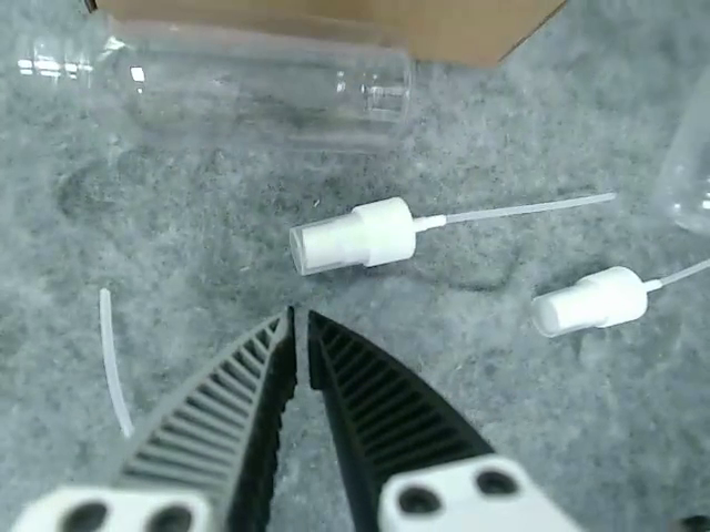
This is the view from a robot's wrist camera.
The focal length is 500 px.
Along whichever side is longest, how long is the bottle @ 179,85? No need to be exact.
=> ~5 in
Estimate the camera's range to the thin tube @ 104,296. No need to be exact.
=> ~6 in
What depth does the camera see the bottle @ 179,85 at? No need to be exact.
=> ~6 in
width check, the bottle @ 179,85 vs 1.1 in: is it wider
Yes or no?
=> yes
Let me check the distance from the bottle @ 179,85 to the thin tube @ 104,296. No need to be exact.
=> ~3 in
